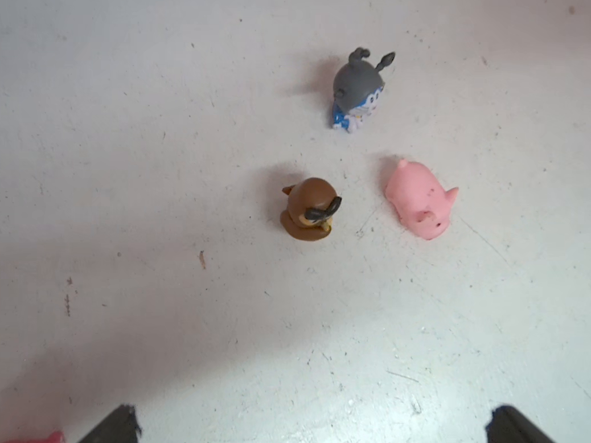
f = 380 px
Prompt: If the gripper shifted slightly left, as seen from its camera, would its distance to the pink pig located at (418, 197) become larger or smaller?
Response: Larger.

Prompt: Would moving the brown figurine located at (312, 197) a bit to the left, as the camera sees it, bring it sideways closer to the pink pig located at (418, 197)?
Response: No.

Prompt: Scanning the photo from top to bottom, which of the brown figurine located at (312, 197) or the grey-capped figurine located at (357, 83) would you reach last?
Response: The brown figurine.

